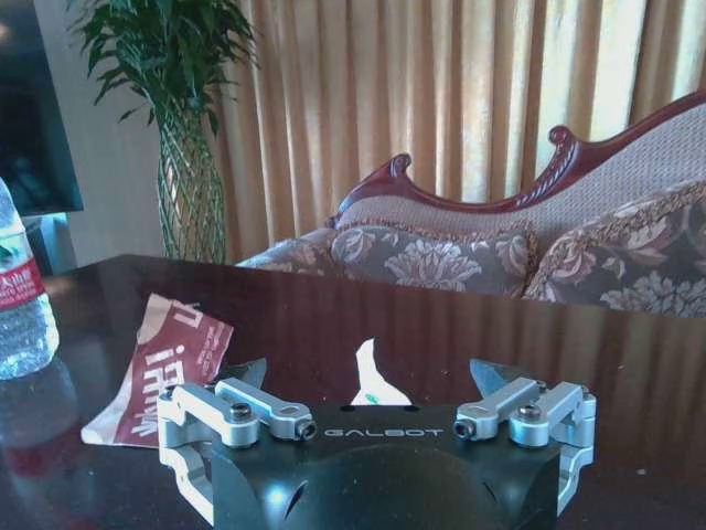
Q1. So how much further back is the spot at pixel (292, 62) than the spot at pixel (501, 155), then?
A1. It's 0.33 meters deeper.

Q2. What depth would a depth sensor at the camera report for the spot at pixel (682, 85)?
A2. Around 1.68 meters.

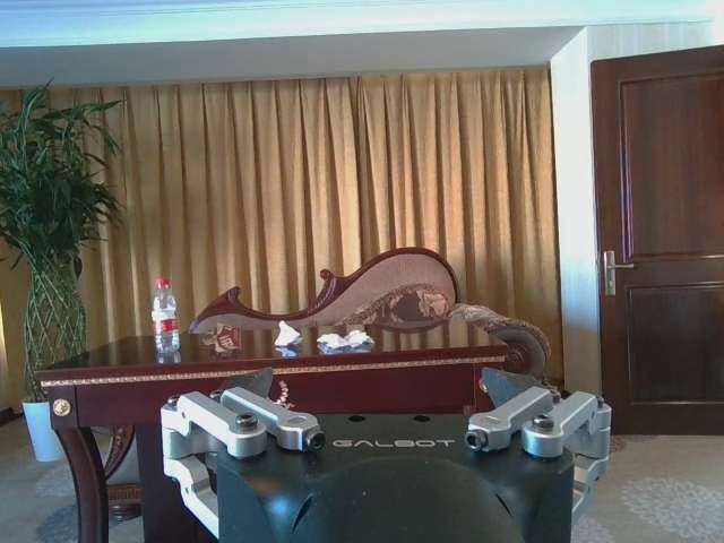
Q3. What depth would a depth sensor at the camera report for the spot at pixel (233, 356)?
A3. Around 1.15 meters.

